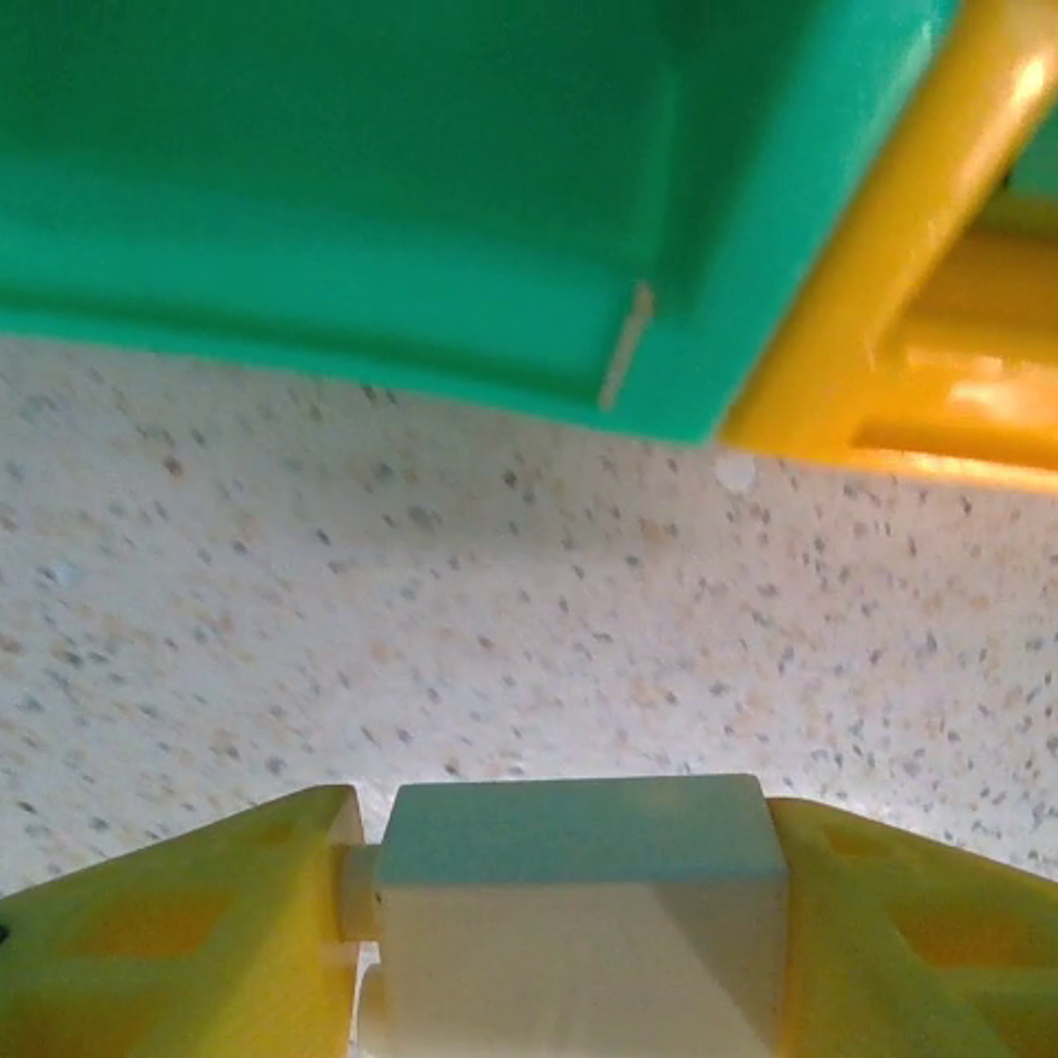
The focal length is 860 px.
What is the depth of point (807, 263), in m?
0.09
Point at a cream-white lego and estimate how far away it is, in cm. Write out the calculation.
Position in the image: (574, 913)
Opposite edges: (380, 916), (785, 916)
Apparent size = 785 - 380 = 405 px
True size: about 3.7 cm
Distance = focal length * true size / apparent size = 860 * 3.7 / 405 = 7.9 cm
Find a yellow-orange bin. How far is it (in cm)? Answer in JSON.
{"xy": [992, 331], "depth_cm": 10.2}
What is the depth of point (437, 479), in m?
0.15
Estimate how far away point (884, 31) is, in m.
0.07
